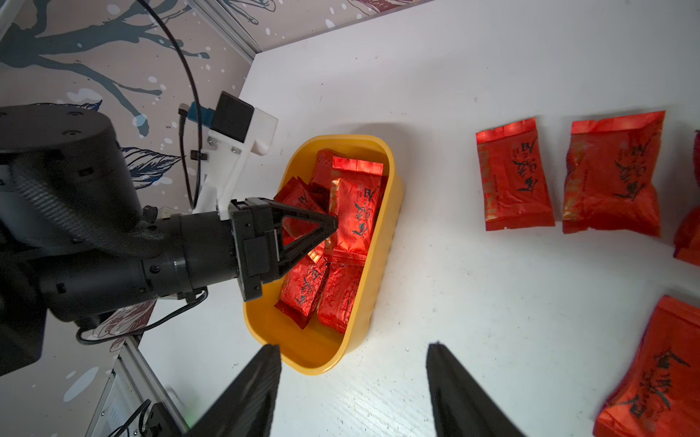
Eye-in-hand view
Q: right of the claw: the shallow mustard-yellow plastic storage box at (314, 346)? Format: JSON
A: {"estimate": false}
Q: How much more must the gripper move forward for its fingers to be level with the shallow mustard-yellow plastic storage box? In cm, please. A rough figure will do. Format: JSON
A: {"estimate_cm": 13}
